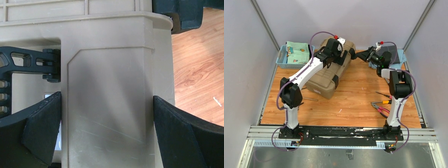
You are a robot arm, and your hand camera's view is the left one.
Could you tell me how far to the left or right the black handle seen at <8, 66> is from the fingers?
Left by 7.7 cm
